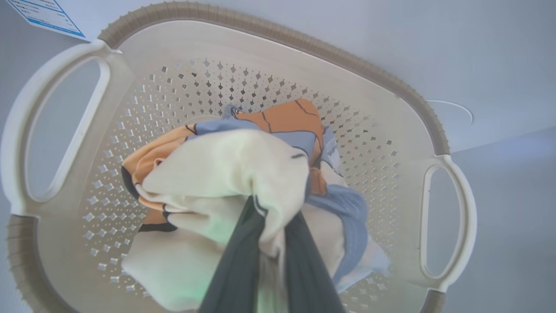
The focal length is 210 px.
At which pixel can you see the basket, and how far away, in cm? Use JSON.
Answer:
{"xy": [304, 41], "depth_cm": 17.8}

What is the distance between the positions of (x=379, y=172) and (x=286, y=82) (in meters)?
0.14

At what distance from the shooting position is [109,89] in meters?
0.17

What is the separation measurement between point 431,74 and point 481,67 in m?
0.04

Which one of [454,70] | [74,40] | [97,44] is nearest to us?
[97,44]

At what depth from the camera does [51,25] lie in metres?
0.21

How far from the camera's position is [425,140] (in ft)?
0.62

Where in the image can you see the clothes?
(225, 169)

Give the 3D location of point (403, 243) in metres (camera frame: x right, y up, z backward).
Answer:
(0.114, -0.083, -0.189)

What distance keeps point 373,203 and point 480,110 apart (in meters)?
0.16

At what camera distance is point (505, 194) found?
0.38 m

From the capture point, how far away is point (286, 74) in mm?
213

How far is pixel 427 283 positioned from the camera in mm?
157

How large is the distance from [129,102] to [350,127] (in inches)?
9.13

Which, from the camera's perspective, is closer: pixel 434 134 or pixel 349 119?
pixel 434 134

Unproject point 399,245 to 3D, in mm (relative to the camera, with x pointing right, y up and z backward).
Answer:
(112, -86, -191)

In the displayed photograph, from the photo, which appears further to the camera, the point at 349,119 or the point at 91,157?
the point at 349,119

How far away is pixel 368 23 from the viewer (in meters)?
0.16

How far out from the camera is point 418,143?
0.20m
